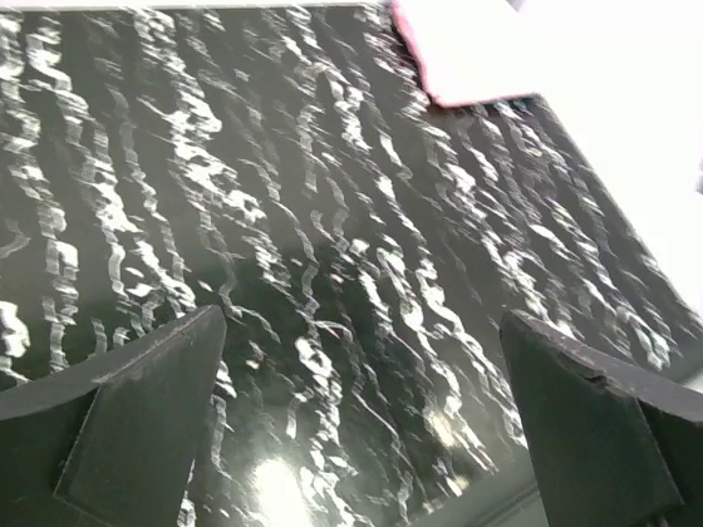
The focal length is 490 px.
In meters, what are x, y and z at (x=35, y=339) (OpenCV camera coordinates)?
(-0.281, 0.068, 0.441)

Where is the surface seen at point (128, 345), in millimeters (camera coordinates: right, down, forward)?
(-51, 19, 114)

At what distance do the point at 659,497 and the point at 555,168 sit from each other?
0.765 metres

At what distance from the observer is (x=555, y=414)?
4.29 inches

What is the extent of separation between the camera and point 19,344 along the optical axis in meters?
0.436

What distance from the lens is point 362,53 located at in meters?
0.744

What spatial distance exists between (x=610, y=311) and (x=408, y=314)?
306 millimetres

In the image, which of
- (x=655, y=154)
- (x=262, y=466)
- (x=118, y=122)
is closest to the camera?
(x=262, y=466)

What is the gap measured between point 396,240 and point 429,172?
0.430 feet

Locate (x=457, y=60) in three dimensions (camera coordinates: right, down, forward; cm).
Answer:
(16.6, -31.6, 75.4)

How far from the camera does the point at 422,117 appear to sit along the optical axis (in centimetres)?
72.1

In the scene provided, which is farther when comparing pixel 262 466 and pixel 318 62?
pixel 318 62

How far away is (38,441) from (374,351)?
47.3cm

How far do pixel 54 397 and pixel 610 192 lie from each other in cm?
84.6

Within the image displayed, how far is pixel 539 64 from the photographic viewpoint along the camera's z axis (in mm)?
803

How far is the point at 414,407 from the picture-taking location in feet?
1.694

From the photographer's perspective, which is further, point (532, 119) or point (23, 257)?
point (532, 119)

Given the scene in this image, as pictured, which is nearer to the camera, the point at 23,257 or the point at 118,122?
the point at 23,257

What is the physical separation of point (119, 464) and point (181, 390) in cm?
2.8

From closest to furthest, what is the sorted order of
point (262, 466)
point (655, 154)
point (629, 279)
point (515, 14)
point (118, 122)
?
point (262, 466)
point (118, 122)
point (629, 279)
point (655, 154)
point (515, 14)

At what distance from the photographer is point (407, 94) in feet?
2.405

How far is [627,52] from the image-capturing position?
761mm

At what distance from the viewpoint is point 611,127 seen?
81.3 cm
